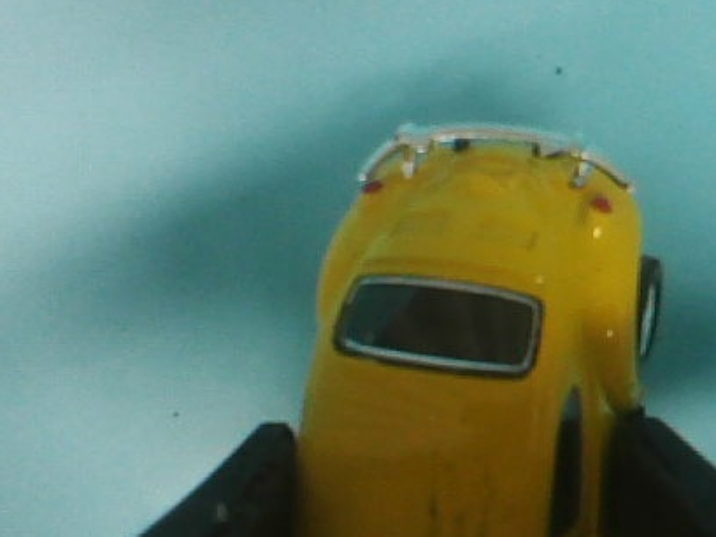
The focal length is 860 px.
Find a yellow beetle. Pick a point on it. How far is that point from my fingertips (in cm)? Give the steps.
Where the fingertips would meet: at (454, 526), depth ≈ 11.6 cm
Yellow beetle: at (488, 306), depth ≈ 10.3 cm
Forward = object depth − fingertip depth = 10.3 − 11.6 = -1.3 cm
Right of the fingertips ≈ 0.4 cm
Down from the fingertips ≈ -3.0 cm
Straight-line distance = √(forward² + right² + down²) = √((-1.3)² + 0.4² + (-3.0)²) = 3.3 cm
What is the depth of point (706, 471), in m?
0.103
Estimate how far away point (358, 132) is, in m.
0.162
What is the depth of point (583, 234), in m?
0.113
